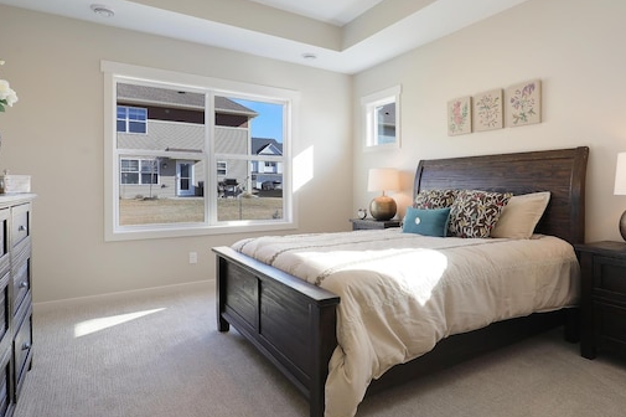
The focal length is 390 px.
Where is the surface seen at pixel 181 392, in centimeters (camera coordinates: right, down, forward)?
(-72, 101, 223)

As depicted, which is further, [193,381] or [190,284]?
[190,284]

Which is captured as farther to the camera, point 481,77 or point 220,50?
point 220,50

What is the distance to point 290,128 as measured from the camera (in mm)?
4987

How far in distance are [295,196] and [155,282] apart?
1.89 m

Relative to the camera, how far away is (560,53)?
9.85 feet

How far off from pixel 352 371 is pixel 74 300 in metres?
3.23

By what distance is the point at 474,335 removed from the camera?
2309 millimetres

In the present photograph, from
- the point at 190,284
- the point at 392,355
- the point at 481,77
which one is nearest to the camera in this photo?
the point at 392,355

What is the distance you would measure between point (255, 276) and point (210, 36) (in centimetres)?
287

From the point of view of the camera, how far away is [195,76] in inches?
169

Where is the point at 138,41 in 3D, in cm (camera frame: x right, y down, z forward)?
(-179, -172, 401)

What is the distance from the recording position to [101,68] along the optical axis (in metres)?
3.86

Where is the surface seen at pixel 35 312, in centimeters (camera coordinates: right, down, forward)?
(-247, 92, 364)

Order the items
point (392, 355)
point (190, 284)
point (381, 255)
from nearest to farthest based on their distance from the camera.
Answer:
1. point (392, 355)
2. point (381, 255)
3. point (190, 284)

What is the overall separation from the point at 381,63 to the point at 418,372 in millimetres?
3951

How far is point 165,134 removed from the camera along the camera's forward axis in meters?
4.36

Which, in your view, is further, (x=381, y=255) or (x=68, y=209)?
(x=68, y=209)

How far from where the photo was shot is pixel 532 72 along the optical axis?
3223 mm

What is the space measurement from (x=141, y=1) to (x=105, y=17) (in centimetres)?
55

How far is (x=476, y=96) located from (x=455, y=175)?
2.63 ft

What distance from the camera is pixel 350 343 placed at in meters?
1.72

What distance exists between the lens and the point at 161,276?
14.0 ft
